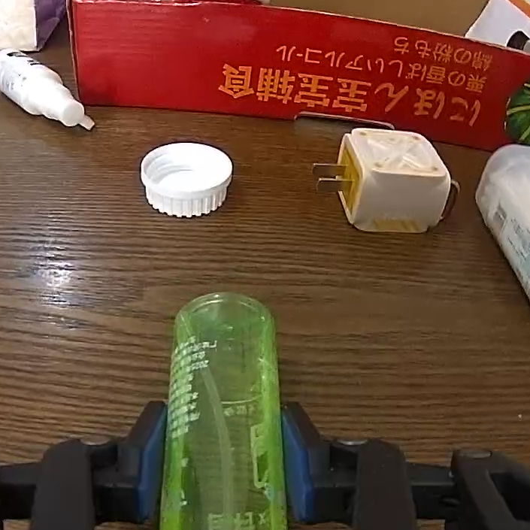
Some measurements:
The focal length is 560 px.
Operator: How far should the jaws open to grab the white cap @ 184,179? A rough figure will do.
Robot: 41 mm
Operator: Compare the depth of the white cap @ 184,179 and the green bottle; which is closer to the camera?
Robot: the green bottle
